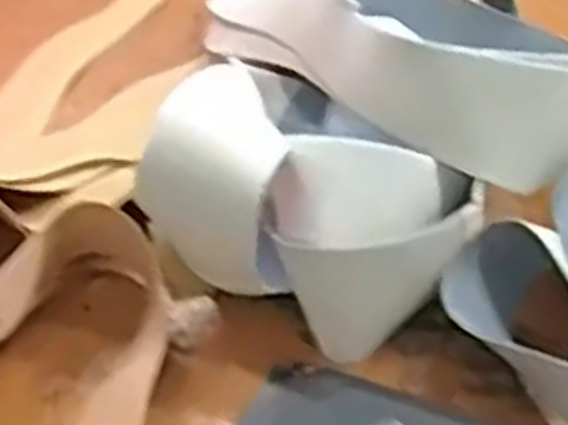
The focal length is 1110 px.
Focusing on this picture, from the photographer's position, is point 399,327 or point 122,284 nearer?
point 399,327

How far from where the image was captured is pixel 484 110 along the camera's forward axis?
49.7 cm

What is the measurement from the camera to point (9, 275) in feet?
1.619

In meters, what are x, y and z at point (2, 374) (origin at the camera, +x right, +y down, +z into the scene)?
(-0.127, 0.073, 0.525)

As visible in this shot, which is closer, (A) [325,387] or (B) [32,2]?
(A) [325,387]

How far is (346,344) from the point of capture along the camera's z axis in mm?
498

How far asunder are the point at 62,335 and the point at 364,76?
0.612ft

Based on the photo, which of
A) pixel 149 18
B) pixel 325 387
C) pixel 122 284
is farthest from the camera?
pixel 149 18

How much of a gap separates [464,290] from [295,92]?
167mm

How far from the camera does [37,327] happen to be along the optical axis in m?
0.541

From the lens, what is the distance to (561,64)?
20.02 inches

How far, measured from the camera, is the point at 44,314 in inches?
21.37

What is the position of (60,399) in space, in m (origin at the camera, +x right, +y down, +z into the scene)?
(-0.099, 0.083, 0.512)

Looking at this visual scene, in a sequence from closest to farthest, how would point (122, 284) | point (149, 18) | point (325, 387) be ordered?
point (325, 387), point (122, 284), point (149, 18)

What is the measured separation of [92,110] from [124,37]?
6.4 centimetres

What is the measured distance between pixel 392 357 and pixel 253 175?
0.346ft

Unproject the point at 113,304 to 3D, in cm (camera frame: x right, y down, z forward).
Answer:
(-8.0, 4.3, 54.3)

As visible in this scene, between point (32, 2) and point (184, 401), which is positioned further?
point (32, 2)

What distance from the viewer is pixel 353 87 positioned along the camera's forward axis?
52.9 centimetres

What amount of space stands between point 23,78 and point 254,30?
145 mm

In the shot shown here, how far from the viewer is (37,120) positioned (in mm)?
638

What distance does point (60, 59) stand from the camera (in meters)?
0.674

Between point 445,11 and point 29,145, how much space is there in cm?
24.1
